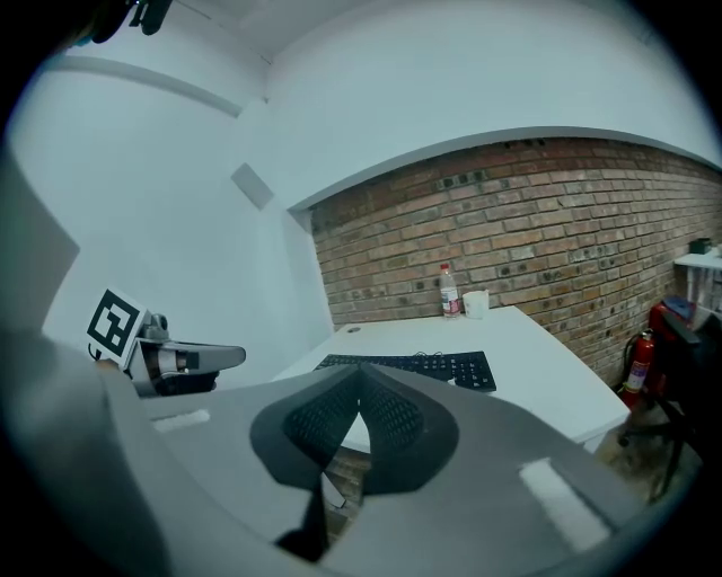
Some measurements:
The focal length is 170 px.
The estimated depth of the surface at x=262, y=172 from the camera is 0.691 metres.
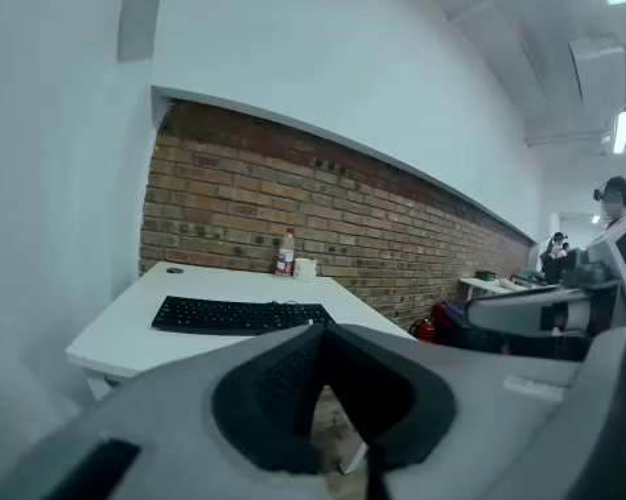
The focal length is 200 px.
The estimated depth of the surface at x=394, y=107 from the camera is 0.809 metres.
